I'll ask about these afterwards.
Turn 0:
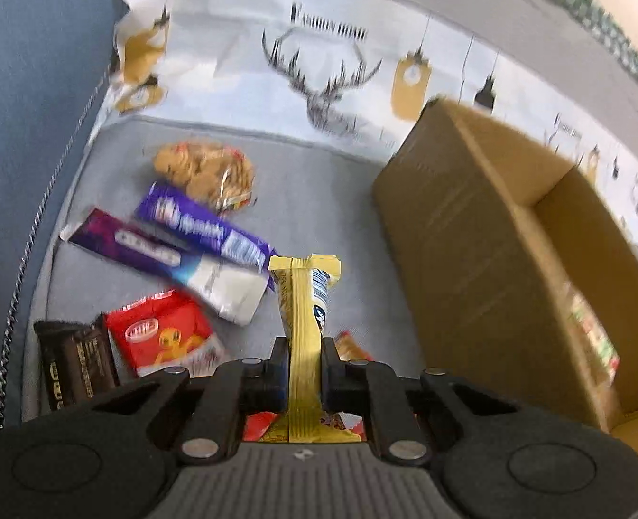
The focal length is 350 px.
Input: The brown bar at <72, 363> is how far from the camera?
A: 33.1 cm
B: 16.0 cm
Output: B: 16.0 cm
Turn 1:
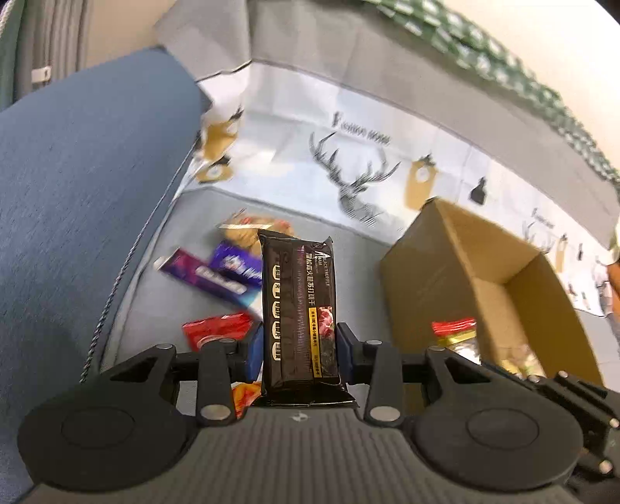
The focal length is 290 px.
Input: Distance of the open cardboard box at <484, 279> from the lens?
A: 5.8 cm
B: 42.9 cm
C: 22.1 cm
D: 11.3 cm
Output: B: 42.9 cm
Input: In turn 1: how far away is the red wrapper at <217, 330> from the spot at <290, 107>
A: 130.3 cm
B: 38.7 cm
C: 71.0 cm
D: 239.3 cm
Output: B: 38.7 cm
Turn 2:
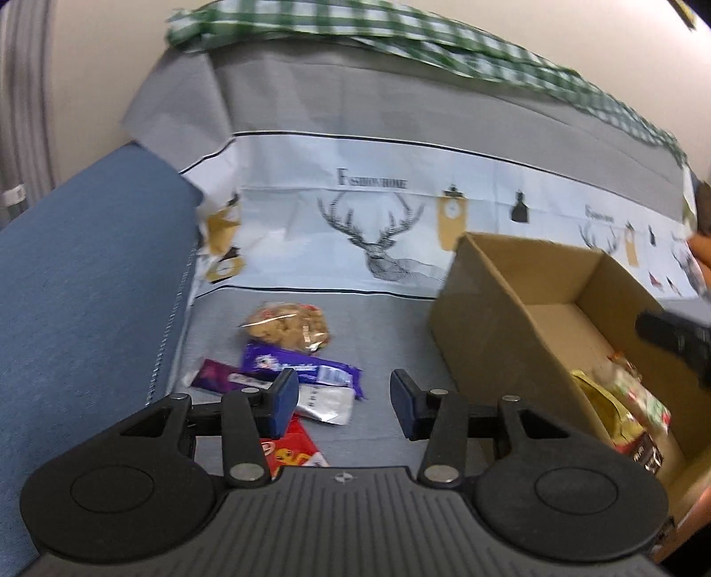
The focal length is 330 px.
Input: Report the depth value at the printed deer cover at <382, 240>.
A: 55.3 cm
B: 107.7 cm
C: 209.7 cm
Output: A: 55.3 cm
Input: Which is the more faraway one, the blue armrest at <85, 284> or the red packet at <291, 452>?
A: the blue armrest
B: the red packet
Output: B: the red packet
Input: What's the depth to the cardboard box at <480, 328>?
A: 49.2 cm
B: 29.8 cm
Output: B: 29.8 cm
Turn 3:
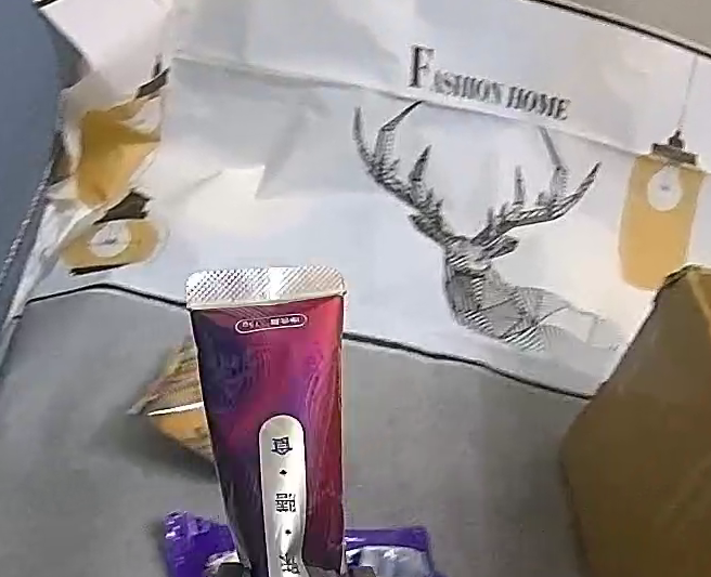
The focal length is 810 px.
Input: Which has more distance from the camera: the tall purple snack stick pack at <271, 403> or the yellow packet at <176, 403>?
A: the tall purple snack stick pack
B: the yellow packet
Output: B: the yellow packet
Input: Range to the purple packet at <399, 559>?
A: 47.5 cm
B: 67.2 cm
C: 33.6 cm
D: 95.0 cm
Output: C: 33.6 cm
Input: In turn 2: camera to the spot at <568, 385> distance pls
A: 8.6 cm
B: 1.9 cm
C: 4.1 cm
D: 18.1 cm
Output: D: 18.1 cm
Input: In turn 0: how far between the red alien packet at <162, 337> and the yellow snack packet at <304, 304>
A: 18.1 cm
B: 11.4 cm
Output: B: 11.4 cm
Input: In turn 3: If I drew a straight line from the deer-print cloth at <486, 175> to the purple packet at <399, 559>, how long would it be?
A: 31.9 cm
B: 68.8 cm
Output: A: 31.9 cm
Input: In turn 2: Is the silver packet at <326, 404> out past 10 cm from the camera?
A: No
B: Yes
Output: B: Yes
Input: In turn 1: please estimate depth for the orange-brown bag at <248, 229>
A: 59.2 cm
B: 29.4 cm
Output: B: 29.4 cm
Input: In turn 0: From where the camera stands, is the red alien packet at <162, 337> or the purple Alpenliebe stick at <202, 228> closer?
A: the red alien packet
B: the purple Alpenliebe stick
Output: A: the red alien packet
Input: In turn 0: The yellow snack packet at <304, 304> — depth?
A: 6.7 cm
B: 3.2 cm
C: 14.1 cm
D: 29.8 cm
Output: C: 14.1 cm
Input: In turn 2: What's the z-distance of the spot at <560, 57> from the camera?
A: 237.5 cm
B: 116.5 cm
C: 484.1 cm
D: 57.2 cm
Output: D: 57.2 cm
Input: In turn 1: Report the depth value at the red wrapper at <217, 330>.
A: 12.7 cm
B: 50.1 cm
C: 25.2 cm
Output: C: 25.2 cm
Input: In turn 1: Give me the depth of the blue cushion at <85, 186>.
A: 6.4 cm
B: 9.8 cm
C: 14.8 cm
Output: C: 14.8 cm
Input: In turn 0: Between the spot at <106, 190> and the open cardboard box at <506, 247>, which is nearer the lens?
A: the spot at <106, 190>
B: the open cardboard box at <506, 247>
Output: B: the open cardboard box at <506, 247>
